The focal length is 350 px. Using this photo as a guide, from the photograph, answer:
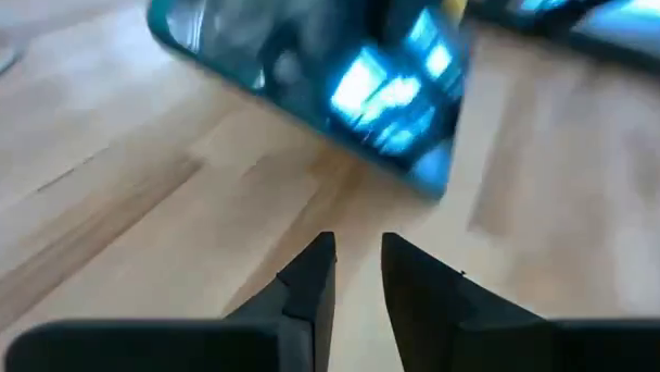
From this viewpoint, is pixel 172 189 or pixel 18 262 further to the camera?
pixel 172 189

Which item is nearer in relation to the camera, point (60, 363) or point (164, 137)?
point (60, 363)

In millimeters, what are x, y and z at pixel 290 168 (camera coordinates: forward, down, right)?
(252, -13, -28)

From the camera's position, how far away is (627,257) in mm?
246

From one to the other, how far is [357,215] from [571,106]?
12.69 inches

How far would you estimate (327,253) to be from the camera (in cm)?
8.8

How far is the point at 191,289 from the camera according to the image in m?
0.18

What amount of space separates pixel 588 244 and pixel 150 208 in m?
0.30

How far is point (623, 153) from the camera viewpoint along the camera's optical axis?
0.34m

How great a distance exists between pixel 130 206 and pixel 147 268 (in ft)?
0.15

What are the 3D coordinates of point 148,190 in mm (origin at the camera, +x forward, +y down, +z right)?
(215, 3, -112)

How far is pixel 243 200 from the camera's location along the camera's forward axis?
0.22m

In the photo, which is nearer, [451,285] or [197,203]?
[451,285]

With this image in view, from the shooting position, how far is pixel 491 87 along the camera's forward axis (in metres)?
0.40

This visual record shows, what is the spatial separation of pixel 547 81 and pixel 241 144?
1.275 feet

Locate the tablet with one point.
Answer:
[326,89]

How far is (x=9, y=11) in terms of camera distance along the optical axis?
1.110 feet

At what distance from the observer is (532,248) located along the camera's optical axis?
0.780ft
